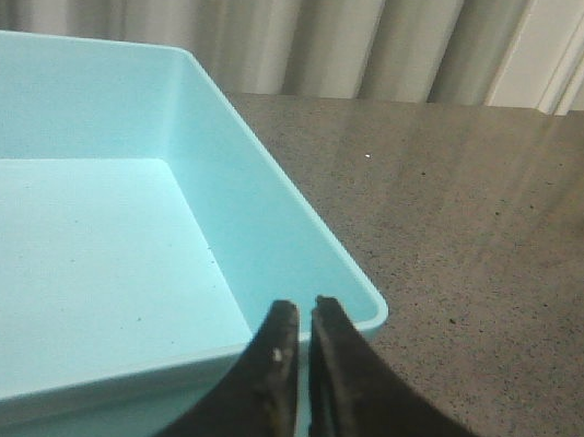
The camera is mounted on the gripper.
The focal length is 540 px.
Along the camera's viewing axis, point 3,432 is 161 millimeters out.
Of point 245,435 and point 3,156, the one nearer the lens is point 245,435.
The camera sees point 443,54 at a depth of 756 millimeters.
